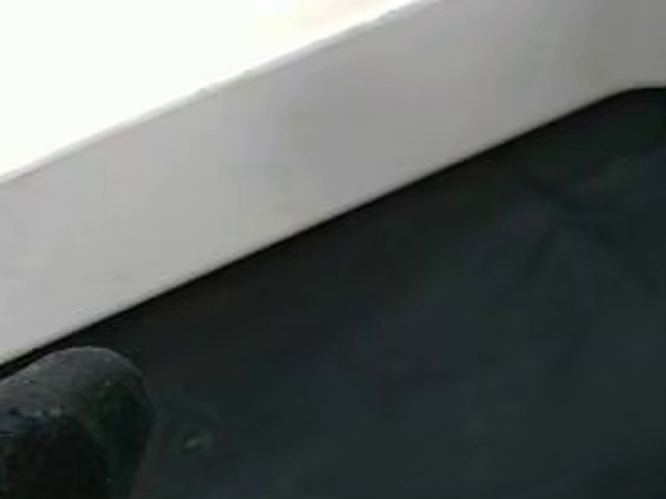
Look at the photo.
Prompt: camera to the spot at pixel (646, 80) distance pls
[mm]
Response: 192

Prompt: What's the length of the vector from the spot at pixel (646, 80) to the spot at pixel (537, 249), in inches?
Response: 1.7

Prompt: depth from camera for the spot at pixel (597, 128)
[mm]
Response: 201

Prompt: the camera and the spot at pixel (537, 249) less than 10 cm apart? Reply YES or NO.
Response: NO

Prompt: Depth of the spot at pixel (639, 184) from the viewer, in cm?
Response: 18.8

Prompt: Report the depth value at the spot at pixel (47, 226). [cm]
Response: 16.0

